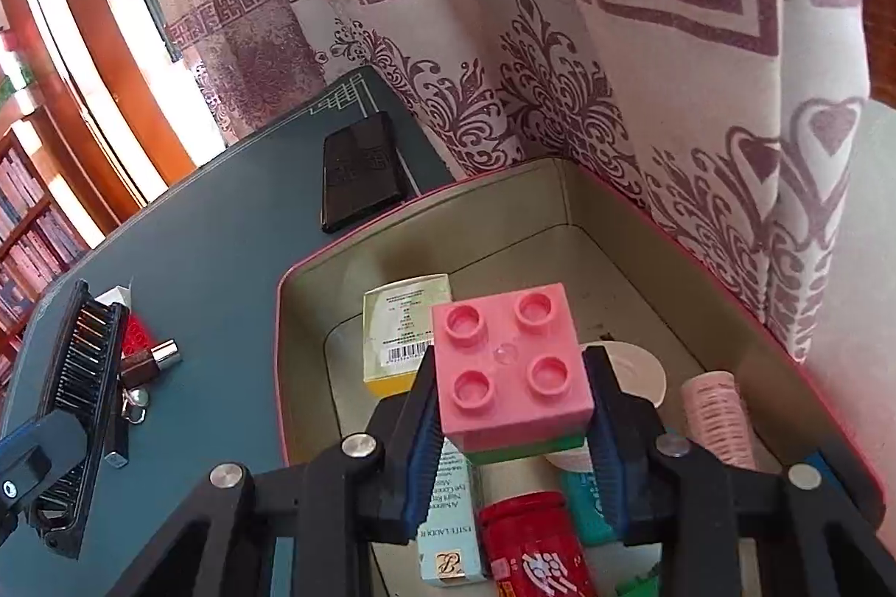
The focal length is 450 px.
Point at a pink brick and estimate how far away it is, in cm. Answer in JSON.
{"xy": [511, 367], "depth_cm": 9.7}
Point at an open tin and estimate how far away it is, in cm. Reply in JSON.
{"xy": [287, 330], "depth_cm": 20.7}
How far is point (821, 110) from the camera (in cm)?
7.3
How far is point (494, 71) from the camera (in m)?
0.227
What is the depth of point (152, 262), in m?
0.414
